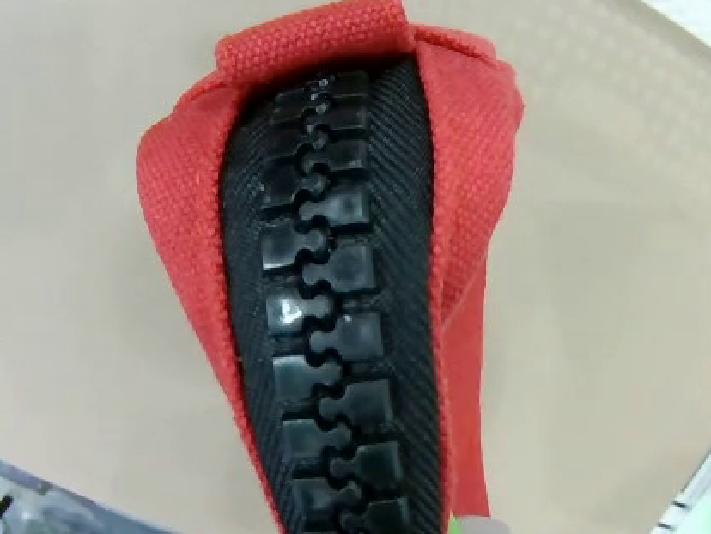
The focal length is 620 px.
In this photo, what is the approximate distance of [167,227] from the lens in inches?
3.48

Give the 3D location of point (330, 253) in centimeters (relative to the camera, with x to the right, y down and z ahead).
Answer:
(-0.3, -0.2, 7.1)

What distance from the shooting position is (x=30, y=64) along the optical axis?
30.6 cm

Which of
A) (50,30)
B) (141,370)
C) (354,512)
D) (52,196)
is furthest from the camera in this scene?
(141,370)

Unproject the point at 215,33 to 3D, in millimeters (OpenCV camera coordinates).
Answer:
(-73, -124, 307)

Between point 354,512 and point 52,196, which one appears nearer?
point 354,512

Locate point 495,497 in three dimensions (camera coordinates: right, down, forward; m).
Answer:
(0.095, 0.154, 0.394)

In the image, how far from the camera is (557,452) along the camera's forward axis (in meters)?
0.386

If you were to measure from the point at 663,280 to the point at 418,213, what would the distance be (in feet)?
1.094

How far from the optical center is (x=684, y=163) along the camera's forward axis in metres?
0.333

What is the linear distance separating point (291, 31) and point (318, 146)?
24 millimetres

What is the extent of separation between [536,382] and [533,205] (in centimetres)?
11.1

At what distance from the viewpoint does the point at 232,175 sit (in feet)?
0.267

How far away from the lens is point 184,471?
0.381 m

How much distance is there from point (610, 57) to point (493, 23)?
2.74 inches

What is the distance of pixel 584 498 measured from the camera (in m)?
0.398

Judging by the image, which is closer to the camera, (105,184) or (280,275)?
(280,275)

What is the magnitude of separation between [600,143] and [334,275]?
0.994 feet

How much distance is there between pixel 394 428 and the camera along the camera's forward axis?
2.78 inches

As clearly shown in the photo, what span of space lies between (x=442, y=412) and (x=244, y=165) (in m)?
0.040

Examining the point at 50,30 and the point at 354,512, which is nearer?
the point at 354,512

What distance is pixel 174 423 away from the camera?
0.371 meters

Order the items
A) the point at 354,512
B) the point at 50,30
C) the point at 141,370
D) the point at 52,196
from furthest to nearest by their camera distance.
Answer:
the point at 141,370 > the point at 52,196 > the point at 50,30 > the point at 354,512
